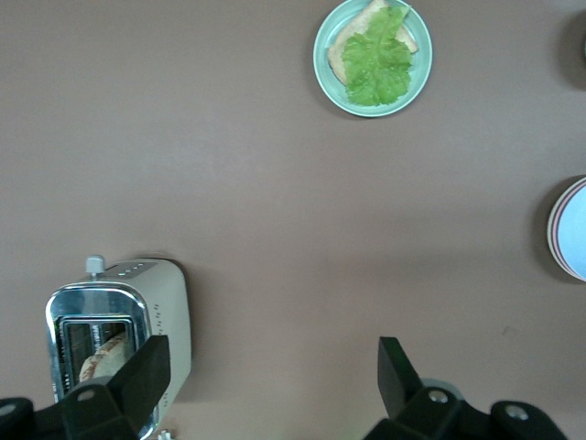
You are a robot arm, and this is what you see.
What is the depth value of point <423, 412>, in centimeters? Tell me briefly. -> The camera is separated from point <423, 412> by 9.7 cm.
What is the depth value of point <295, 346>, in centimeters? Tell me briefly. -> The camera is separated from point <295, 346> by 68.5 cm.
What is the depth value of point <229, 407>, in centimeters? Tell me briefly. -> The camera is separated from point <229, 407> by 70.6 cm.
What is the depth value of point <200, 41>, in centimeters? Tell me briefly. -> The camera is separated from point <200, 41> by 61.9 cm.
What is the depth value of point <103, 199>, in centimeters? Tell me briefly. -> The camera is separated from point <103, 199> by 65.8 cm.
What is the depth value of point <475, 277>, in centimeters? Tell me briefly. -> The camera is separated from point <475, 277> by 66.1 cm.
